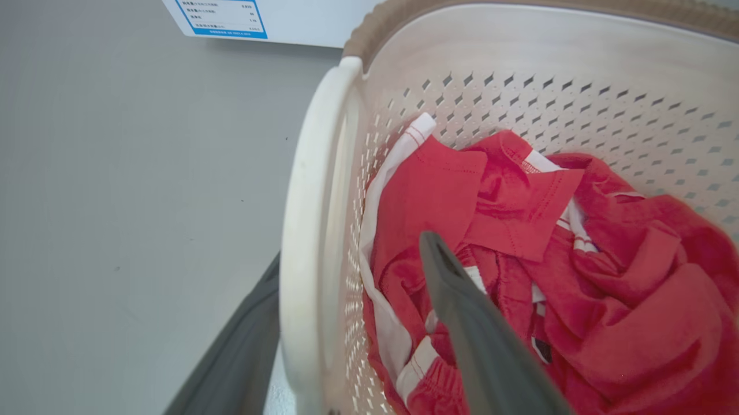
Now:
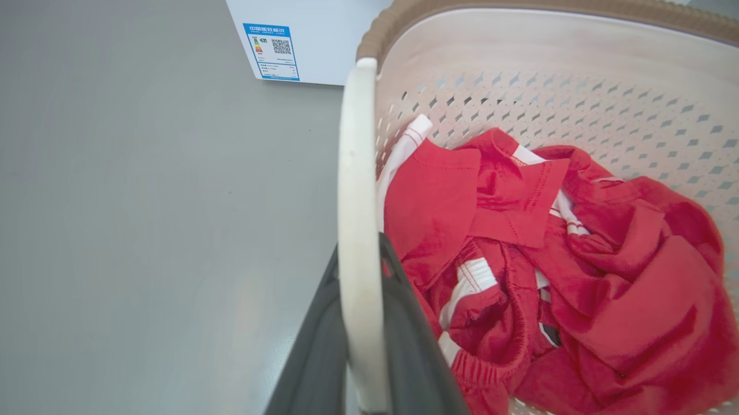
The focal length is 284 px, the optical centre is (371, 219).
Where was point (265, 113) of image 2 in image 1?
[276, 99]
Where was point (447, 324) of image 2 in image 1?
[432, 328]
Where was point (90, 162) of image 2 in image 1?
[108, 137]
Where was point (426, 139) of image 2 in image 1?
[430, 138]
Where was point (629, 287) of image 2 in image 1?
[627, 314]
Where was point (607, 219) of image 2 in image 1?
[617, 238]
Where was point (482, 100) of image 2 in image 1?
[494, 100]
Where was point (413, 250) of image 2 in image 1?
[404, 251]
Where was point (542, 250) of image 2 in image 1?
[541, 264]
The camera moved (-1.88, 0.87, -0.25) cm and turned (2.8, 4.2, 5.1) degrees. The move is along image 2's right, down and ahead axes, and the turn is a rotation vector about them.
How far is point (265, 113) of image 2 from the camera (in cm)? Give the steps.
In image 1: (276, 99)
Lens distortion: small
Without the rotation = (276, 99) rotated by (-2.8, -4.2, -5.1) degrees = (244, 122)
Disparity in x = 244 - 265 = -21 px
Pixels from centre = 244 - 371 = -127 px
Depth = (focal length × move right - pixels from centre × move ahead) / disparity = (284 × (-1.88) - (-127) × (-0.25)) / (-21) = (-533.92 - 31.75) / (-21) = -565.67 / (-21) = 26.9 cm
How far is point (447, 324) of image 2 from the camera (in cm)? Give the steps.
In image 1: (432, 328)
Lens distortion: small
Without the rotation = (432, 328) rotated by (-2.8, -4.2, -5.1) degrees = (422, 338)
Disparity in x = 422 - 447 = -25 px
Pixels from centre = 422 - 371 = 51 px
Depth = (focal length × move right - pixels from centre × move ahead) / disparity = (284 × (-1.88) - 51 × (-0.25)) / (-25) = (-533.92 - (-12.75)) / (-25) = -521.17 / (-25) = 20.8 cm
